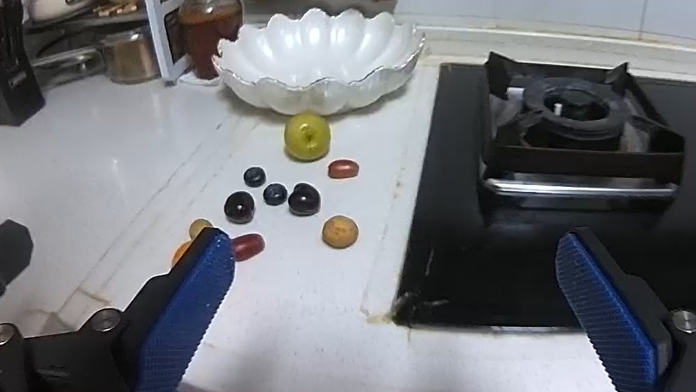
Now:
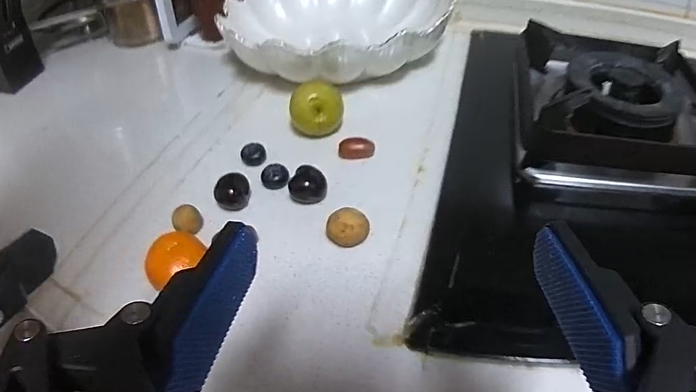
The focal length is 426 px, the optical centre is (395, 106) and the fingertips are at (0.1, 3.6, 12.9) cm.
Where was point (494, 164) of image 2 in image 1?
[462, 177]
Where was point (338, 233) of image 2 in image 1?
[332, 236]
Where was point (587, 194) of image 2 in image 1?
[546, 199]
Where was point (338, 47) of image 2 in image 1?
[323, 83]
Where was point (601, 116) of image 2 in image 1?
[552, 133]
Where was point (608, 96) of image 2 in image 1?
[559, 116]
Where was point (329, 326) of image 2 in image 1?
[328, 310]
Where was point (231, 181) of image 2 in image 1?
[239, 198]
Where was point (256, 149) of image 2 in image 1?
[256, 172]
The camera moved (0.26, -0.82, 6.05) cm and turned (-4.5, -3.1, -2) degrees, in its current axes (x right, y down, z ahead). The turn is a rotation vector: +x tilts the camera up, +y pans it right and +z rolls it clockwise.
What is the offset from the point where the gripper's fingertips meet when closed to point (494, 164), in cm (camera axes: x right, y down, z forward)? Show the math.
In image 1: (462, 177)
Lens distortion: small
Without the rotation = (462, 177) rotated by (4.5, 3.1, 2) degrees = (483, 146)
Parallax in y = 146 - 164 = -18 px
Pixels from centre = 146 - 106 = 40 px
Depth = (focal length * move down - pixels from centre * move ahead) / parallax = (426 * (-0.82) - 40 * 6.05) / (-18) = (-349.32 - 242) / (-18) = -591.32 / (-18) = 32.9 cm
Right of the camera ~ 7.8 cm
Down from the camera ~ 4.6 cm
From the fingertips = (right, down, depth) - fingertips = (7.8, 4.6, 32.9) - (0.1, 3.6, 12.9) = (7.7, 1.0, 20.0) cm
Would the fingertips close on that exact spot? no
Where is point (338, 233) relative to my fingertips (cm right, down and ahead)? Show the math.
In image 1: (332, 236)
Lens distortion: small
Without the rotation = (332, 236) rotated by (4.5, 3.1, 2) degrees = (353, 198)
Parallax in y = 198 - 233 = -35 px
Pixels from centre = 198 - 106 = 92 px
Depth = (focal length * move down - pixels from centre * move ahead) / parallax = (426 * (-0.82) - 92 * 6.05) / (-35) = (-349.32 - 556.6) / (-35) = -905.92 / (-35) = 25.9 cm
Right of the camera ~ -3.6 cm
Down from the camera ~ 8.0 cm
From the fingertips = (right, down, depth) - fingertips = (-3.6, 8.0, 25.9) - (0.1, 3.6, 12.9) = (-3.7, 4.4, 13.0) cm
Would the fingertips close on that exact spot? no
